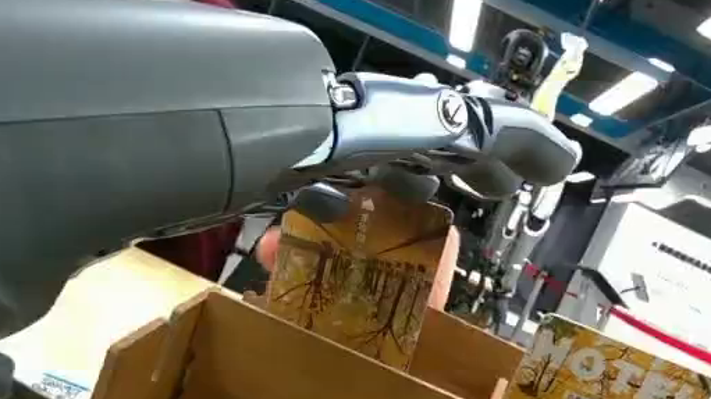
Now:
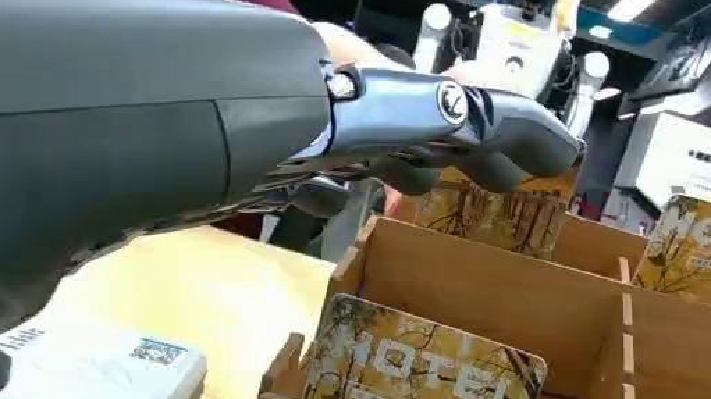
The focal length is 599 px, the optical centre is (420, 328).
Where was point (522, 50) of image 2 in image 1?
hidden
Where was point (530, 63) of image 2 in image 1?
hidden
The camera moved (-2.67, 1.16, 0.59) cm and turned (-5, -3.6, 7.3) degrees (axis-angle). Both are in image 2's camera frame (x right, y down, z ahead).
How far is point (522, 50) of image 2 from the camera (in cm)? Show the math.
Match in image 1: hidden, so can't triangulate
Depth ≈ 181.8 cm
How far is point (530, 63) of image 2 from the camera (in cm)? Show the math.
Match in image 1: hidden, so can't triangulate
Depth ≈ 182.2 cm
